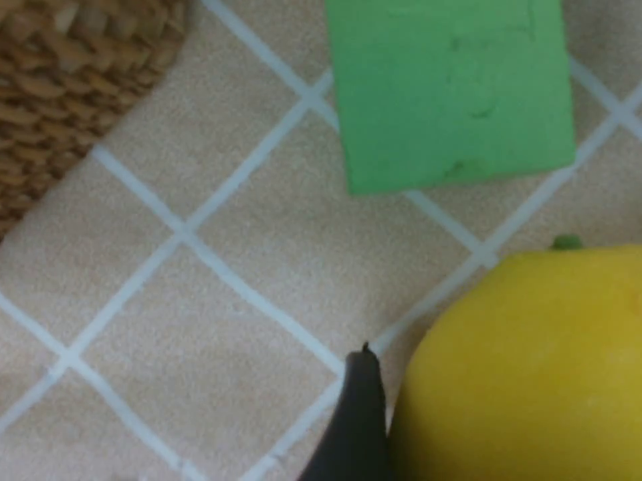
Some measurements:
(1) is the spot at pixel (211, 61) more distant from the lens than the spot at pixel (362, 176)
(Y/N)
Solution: Y
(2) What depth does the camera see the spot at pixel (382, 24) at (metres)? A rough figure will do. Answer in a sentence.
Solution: The spot at pixel (382, 24) is at a depth of 0.09 meters.
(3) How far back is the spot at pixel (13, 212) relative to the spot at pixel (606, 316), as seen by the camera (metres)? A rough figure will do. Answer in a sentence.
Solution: Along the viewing axis, the spot at pixel (13, 212) lies beyond the spot at pixel (606, 316) by 0.04 meters.
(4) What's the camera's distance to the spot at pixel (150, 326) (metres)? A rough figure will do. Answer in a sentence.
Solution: From the lens, the spot at pixel (150, 326) is about 0.13 meters away.
